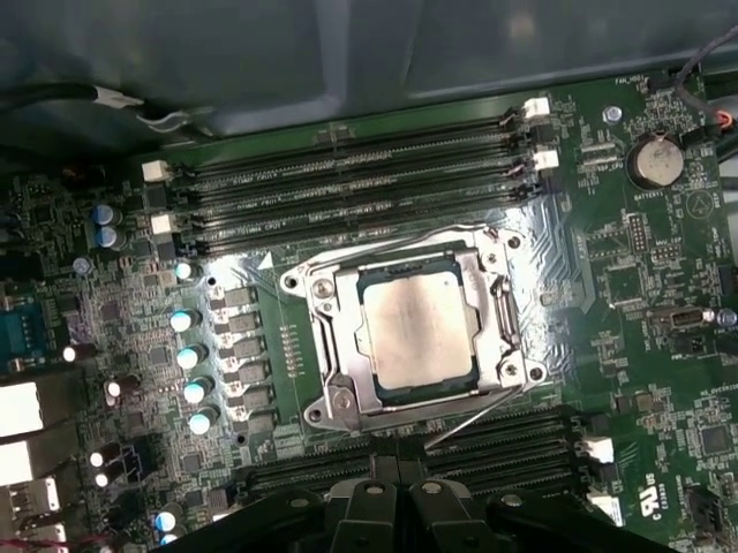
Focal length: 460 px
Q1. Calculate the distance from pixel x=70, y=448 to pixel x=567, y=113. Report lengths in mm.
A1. 247 millimeters

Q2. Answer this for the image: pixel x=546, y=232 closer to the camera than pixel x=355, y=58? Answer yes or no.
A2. no

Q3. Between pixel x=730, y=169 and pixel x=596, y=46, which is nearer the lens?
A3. pixel x=596, y=46

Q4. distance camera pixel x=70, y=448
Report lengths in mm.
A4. 179 millimeters

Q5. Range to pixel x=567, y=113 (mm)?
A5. 195 millimeters

